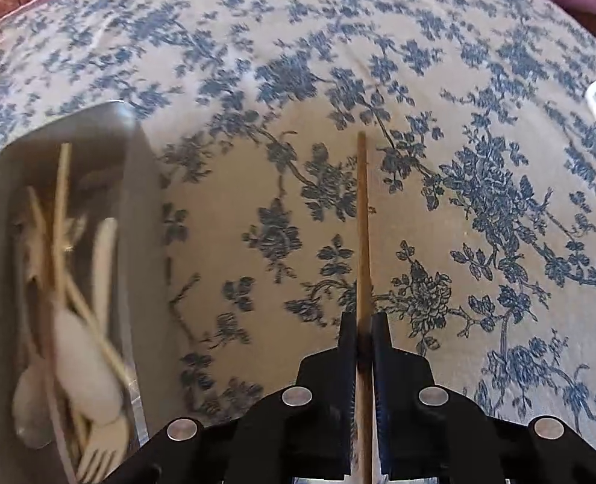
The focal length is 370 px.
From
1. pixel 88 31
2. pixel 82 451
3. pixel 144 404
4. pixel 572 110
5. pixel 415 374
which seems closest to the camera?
pixel 415 374

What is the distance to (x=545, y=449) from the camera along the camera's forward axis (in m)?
0.054

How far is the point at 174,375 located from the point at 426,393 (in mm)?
122

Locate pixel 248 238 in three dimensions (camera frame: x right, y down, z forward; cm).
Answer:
(-2.7, -0.2, 20.3)

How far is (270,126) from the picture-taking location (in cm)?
24.3

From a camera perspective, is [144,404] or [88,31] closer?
[144,404]

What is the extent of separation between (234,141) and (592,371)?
0.262 m

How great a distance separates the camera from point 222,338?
0.177 meters

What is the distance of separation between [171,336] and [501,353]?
166 mm

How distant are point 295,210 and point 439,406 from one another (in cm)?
15.1

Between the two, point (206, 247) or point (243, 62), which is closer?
point (206, 247)

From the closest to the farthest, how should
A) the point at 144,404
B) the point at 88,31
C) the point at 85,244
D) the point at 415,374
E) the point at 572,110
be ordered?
1. the point at 415,374
2. the point at 144,404
3. the point at 85,244
4. the point at 572,110
5. the point at 88,31

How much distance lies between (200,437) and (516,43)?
0.418m

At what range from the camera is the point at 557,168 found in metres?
0.215

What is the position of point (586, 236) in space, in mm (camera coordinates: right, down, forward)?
(185, -2, 188)

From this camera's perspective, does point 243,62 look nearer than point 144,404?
No

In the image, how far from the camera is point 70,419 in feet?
0.498

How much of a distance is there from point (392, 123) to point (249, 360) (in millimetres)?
178

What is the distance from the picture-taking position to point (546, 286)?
175 mm

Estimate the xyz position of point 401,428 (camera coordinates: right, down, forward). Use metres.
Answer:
(0.021, 0.042, 0.072)

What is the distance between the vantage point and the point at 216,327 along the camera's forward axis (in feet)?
0.592

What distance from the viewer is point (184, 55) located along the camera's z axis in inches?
11.71

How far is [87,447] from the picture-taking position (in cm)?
14.5
